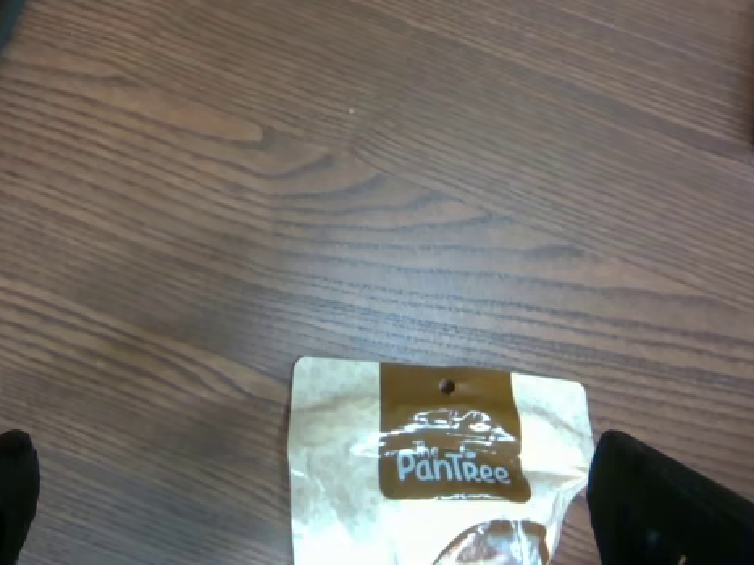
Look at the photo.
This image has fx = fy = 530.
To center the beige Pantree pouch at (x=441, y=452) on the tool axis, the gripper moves 7 centimetres right and 11 centimetres down.
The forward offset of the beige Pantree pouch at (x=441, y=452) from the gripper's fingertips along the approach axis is 11 centimetres.
